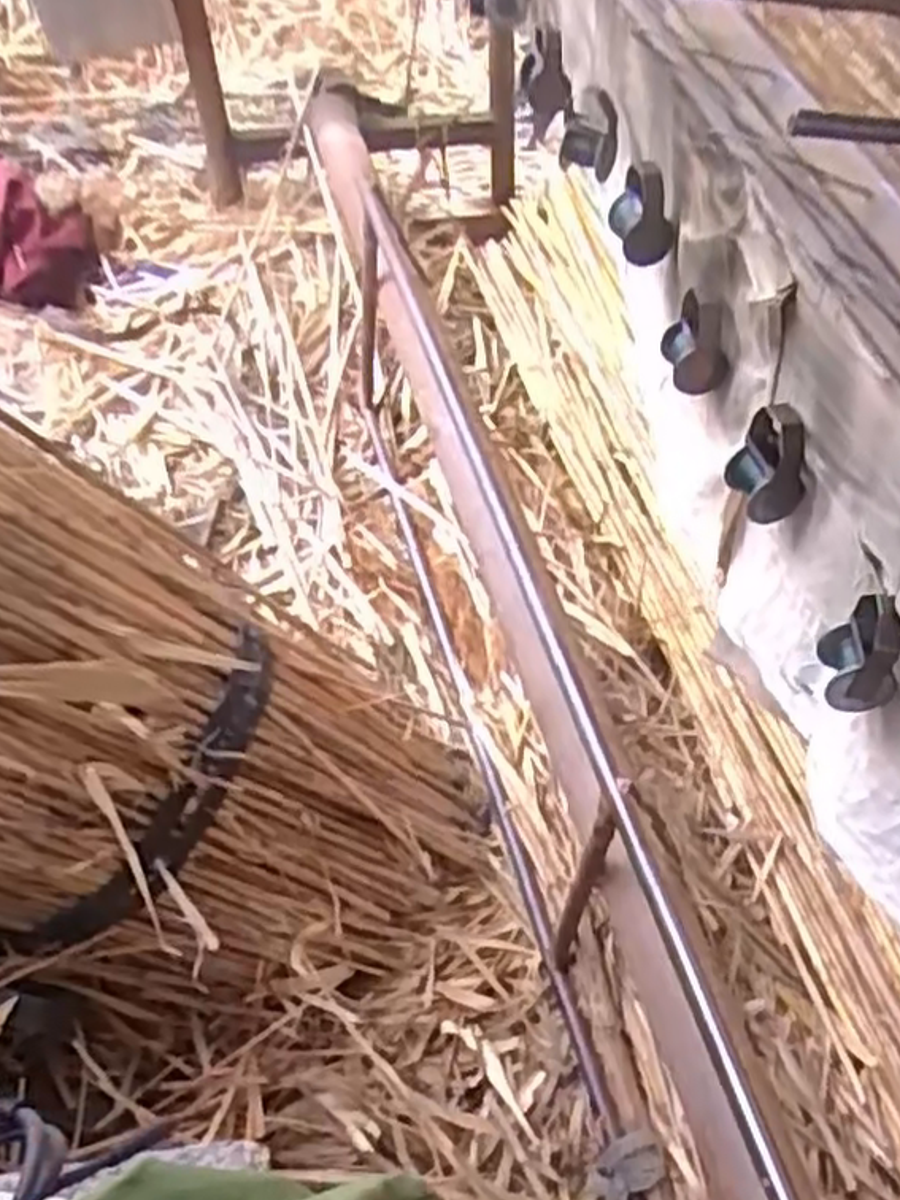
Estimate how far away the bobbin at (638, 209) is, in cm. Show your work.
Opposite edges: (628, 168), (653, 266)
True size ≈ 9.1 cm
Size in pixels = √((653 − 628)² + (266 − 168)²) = 101 px
Focal length ≈ 1030 px
Depth = focal length × true size / size in pixels = 1030 × 9.1 / 101 = 92.8 cm
